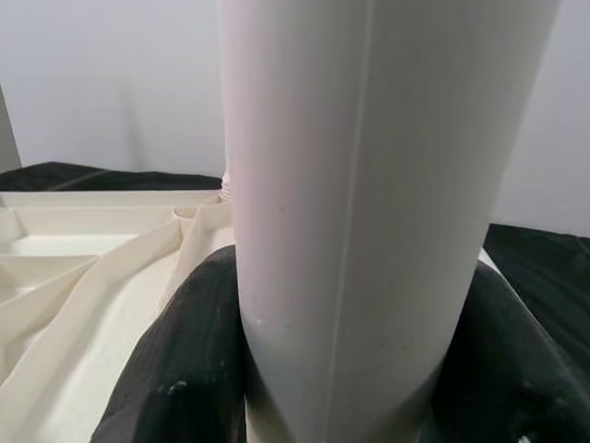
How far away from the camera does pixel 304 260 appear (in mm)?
53

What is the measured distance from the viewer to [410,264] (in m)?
0.05

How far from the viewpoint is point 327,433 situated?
6.3 cm

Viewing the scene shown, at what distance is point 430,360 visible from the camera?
0.200ft

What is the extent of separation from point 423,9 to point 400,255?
27 millimetres

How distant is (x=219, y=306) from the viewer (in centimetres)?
6.3

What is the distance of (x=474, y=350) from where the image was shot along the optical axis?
0.198 ft

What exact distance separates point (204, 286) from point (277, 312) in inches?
0.59

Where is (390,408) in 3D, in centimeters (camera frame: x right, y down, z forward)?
(1.3, 2.6, 6.2)

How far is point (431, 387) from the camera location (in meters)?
0.07

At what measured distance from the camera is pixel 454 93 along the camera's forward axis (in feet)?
0.17

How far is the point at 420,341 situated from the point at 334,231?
0.066ft

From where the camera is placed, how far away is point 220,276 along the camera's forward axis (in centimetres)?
6.9

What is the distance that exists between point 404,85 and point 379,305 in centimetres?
2.6

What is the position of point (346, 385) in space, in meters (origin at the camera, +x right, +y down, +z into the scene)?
(0.007, 0.022, 0.058)

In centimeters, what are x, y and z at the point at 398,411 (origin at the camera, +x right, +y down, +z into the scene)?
(1.5, 2.7, 6.2)

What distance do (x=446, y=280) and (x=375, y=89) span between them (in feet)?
0.08
